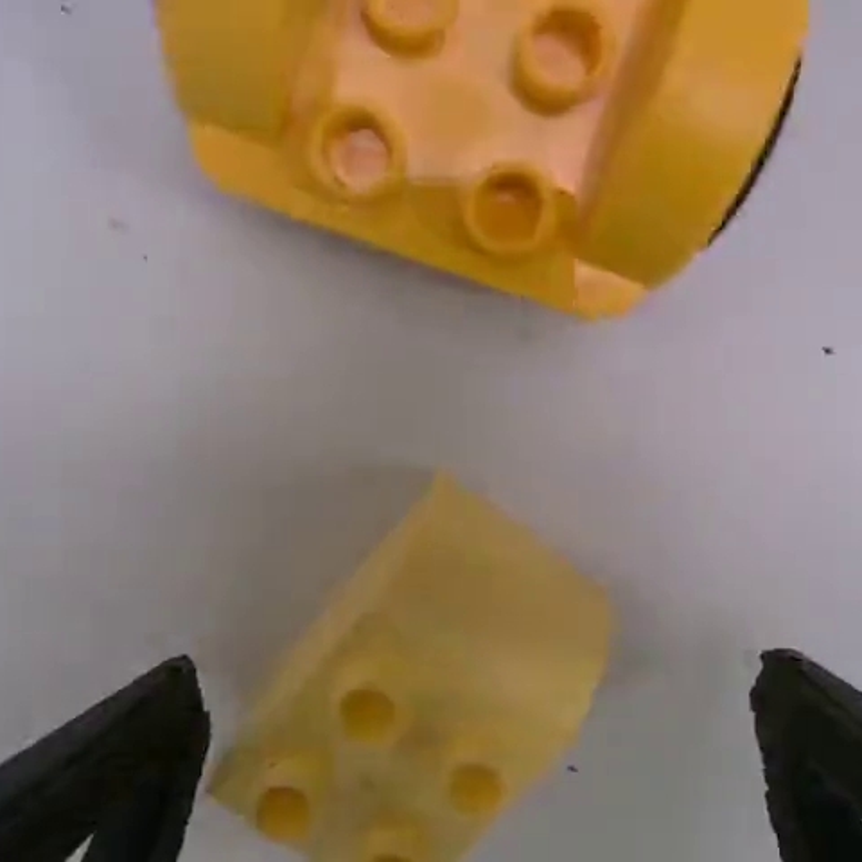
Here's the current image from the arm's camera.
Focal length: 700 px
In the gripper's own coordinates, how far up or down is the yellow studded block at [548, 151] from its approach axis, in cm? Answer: 6.8 centimeters up
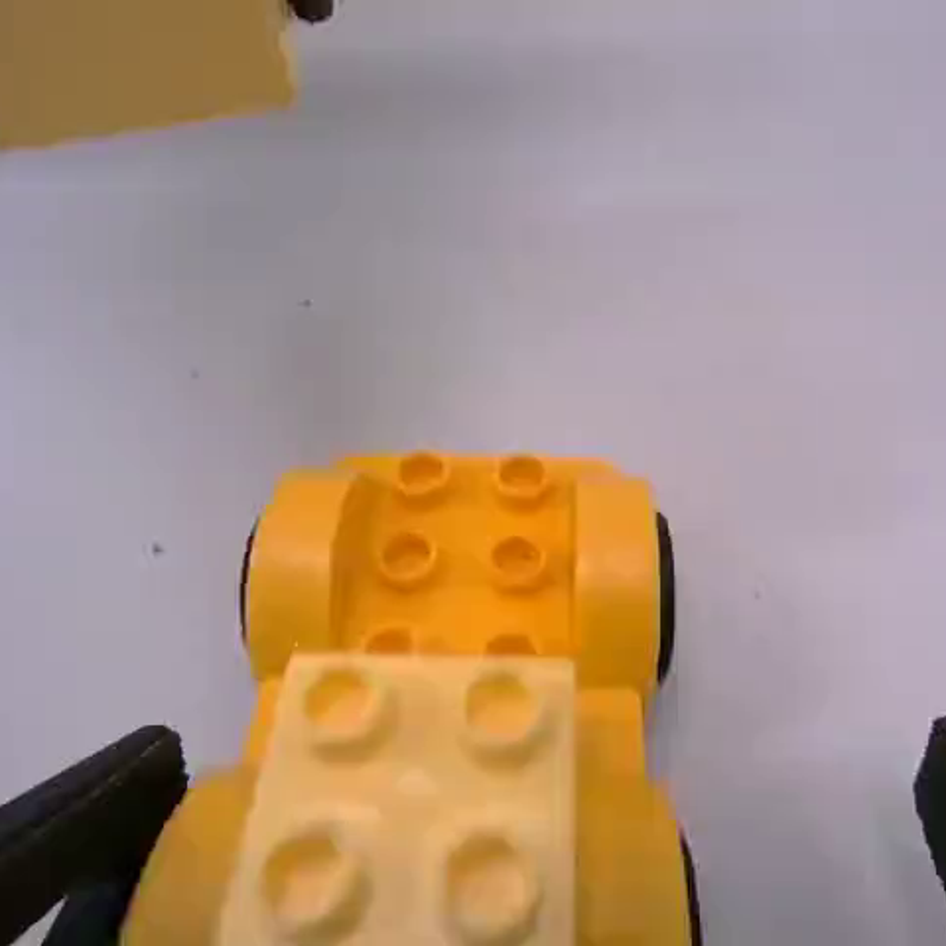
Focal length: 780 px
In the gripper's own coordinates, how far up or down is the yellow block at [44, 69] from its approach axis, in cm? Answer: 7.6 centimeters up
